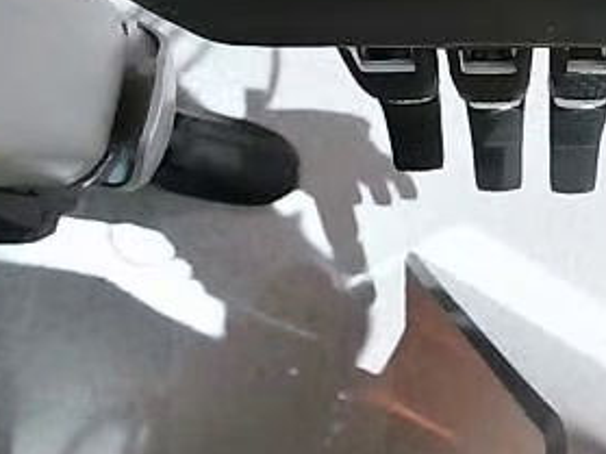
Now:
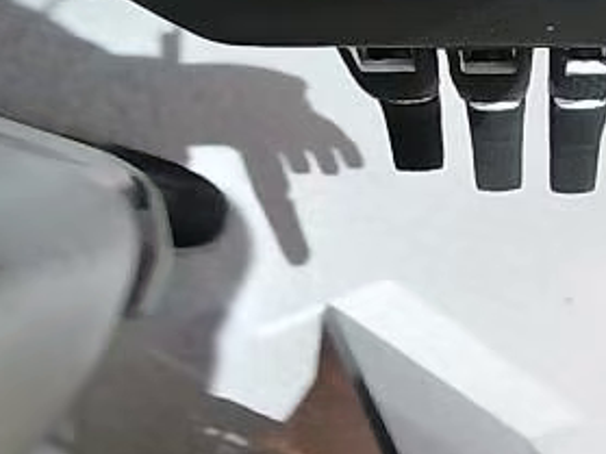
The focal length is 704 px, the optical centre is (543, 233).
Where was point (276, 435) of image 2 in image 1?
[375, 388]
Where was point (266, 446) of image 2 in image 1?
[366, 400]
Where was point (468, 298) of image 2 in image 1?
[553, 236]
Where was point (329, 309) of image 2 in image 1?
[411, 256]
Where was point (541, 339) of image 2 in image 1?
out of view
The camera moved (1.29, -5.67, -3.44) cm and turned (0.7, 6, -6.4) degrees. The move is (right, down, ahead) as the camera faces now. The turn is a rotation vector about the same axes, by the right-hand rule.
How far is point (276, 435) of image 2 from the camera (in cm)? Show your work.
In image 1: (375, 388)
Lens distortion: small
Without the rotation = (375, 388) rotated by (-0.7, -6, 6.4) degrees = (277, 378)
Disparity in y = 378 - 435 = -57 px
Pixels from centre = 378 - 233 = 145 px
Depth = (focal length * move down - pixels from centre * move ahead) / disparity = (704 * (-5.67) - 145 * (-3.44)) / (-57) = (-3991.68 - (-498.8)) / (-57) = -3492.88 / (-57) = 61.3 cm
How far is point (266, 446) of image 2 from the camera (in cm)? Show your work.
In image 1: (366, 400)
Lens distortion: small
Without the rotation = (366, 400) rotated by (-0.7, -6, 6.4) degrees = (266, 389)
Disparity in y = 389 - 446 = -57 px
Pixels from centre = 389 - 233 = 156 px
Depth = (focal length * move down - pixels from centre * move ahead) / disparity = (704 * (-5.67) - 156 * (-3.44)) / (-57) = (-3991.68 - (-536.64)) / (-57) = -3455.04 / (-57) = 60.6 cm
